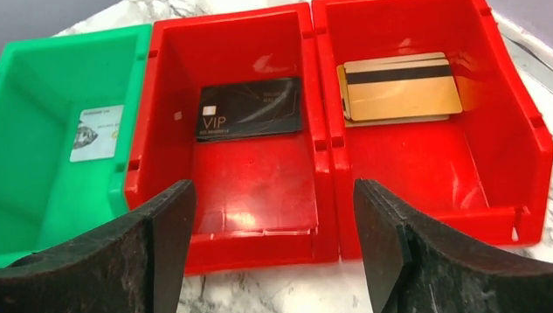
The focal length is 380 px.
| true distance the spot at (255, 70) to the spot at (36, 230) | 8.5 inches. |
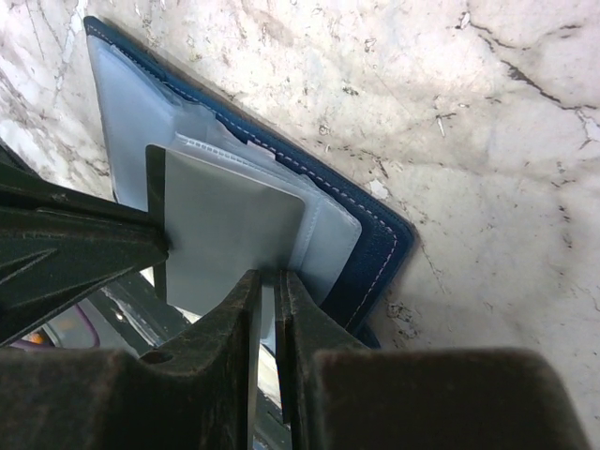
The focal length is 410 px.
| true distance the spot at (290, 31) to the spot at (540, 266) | 3.3 inches. |
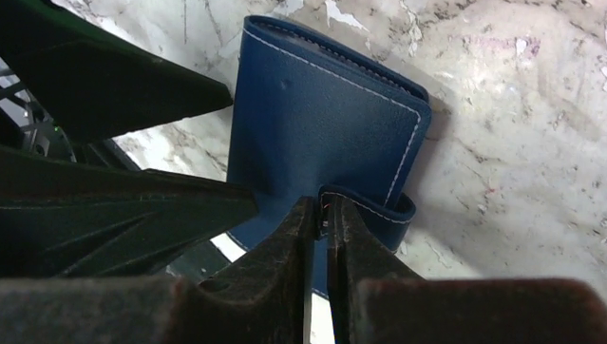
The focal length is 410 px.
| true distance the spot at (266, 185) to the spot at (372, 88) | 2.6 inches. |
